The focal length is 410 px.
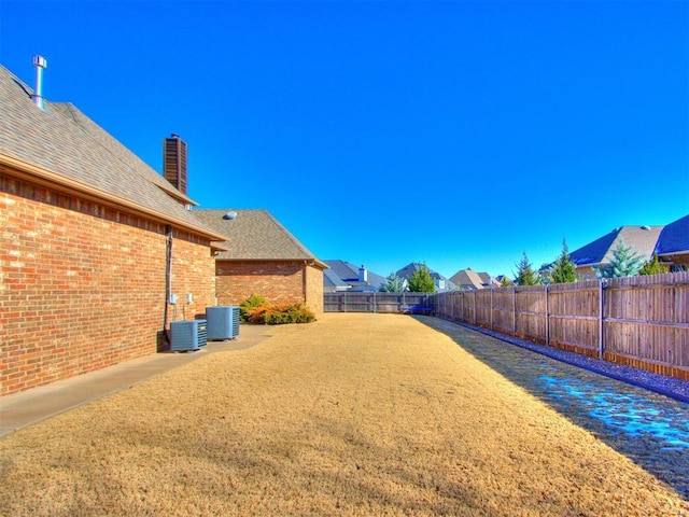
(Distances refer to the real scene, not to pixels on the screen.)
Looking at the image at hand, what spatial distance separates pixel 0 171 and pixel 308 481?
18.9 feet

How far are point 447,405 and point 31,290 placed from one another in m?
6.18

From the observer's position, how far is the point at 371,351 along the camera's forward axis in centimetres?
1019

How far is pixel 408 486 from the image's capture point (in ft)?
10.2

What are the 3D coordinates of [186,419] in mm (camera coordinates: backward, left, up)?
(-4793, 1845, -1883)

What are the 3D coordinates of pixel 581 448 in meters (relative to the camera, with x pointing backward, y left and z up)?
(-3.86, -2.23, -1.79)

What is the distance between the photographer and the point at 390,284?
121 feet

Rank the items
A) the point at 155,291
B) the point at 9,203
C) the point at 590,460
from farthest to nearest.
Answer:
the point at 155,291 > the point at 9,203 > the point at 590,460

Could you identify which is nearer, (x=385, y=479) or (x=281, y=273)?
(x=385, y=479)

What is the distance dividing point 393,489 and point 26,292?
590 cm

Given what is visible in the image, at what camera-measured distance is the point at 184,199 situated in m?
17.8

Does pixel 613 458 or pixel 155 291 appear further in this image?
pixel 155 291

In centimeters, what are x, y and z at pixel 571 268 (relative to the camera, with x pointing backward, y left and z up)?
(-1952, -1079, -49)

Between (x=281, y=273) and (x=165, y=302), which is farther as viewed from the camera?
(x=281, y=273)

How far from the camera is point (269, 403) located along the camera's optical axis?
5.48 metres

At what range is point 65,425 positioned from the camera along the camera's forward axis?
450 cm

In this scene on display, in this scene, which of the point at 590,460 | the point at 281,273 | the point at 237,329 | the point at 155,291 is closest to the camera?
the point at 590,460

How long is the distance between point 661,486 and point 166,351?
31.9 feet

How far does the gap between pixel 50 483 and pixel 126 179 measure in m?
8.47

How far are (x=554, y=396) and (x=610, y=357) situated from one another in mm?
3645

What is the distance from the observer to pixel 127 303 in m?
8.55

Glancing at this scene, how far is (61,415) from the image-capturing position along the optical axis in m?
4.86

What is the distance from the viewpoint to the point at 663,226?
2641 cm
